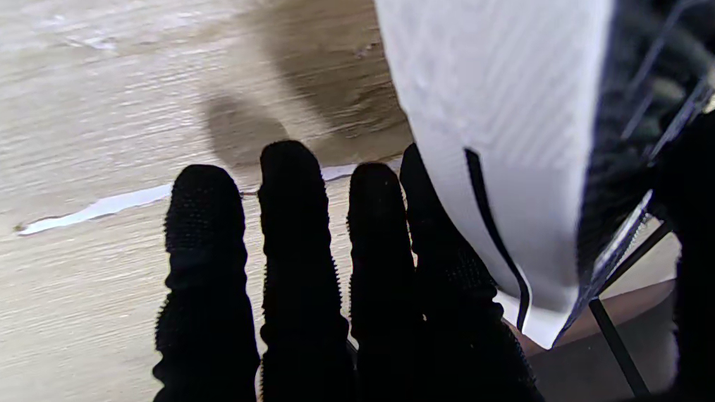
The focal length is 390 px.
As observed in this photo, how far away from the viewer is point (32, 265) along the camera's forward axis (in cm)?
15.4

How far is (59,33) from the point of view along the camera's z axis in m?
0.09

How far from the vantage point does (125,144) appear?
0.12 m

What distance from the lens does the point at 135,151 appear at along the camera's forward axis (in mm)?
118

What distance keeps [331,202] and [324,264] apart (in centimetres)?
6.6

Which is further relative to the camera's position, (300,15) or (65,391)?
(65,391)

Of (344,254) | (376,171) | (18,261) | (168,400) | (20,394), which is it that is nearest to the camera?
(168,400)

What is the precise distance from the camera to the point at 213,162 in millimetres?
129

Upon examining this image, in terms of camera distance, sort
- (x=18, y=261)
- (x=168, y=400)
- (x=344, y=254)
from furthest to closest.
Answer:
1. (x=344, y=254)
2. (x=18, y=261)
3. (x=168, y=400)

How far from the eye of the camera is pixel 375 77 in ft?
0.37

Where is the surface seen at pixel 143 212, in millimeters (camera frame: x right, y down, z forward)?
(-76, 4, 142)

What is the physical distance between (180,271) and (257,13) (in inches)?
2.48

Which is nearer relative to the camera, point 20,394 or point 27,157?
point 27,157

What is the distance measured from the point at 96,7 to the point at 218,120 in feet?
0.13

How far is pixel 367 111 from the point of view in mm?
123

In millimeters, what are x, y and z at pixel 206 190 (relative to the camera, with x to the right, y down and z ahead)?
(-36, -3, 94)

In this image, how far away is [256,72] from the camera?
0.343ft

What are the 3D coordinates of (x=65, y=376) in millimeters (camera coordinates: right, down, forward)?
(-189, 114, 258)

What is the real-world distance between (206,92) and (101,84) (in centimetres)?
2.4

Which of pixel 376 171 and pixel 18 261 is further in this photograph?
pixel 18 261

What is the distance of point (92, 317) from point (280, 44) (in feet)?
0.59

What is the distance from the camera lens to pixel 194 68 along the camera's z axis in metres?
0.10

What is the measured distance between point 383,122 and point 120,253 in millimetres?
118
